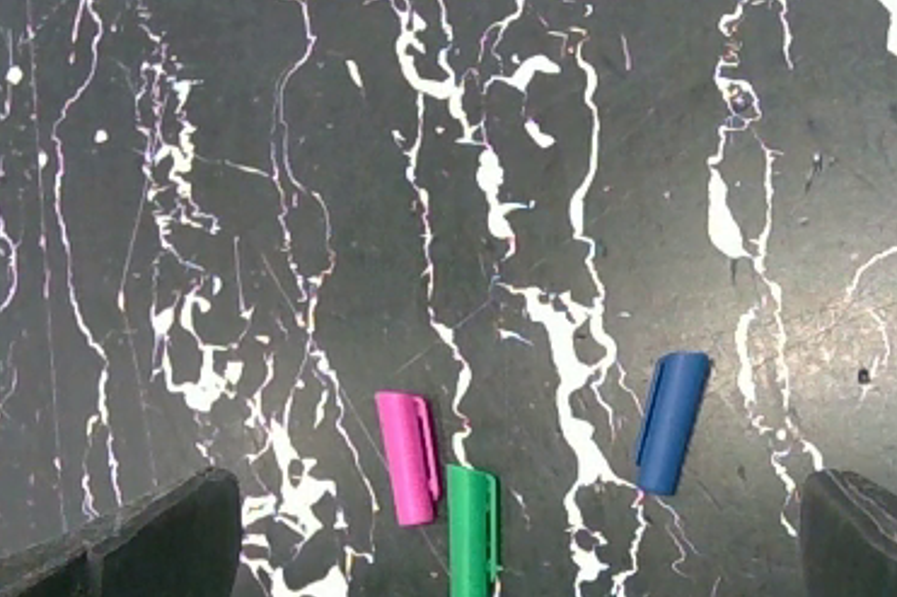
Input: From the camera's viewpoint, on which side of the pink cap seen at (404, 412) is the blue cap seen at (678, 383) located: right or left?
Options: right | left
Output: right
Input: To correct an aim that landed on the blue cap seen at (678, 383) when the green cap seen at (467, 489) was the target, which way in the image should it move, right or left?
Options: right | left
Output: left
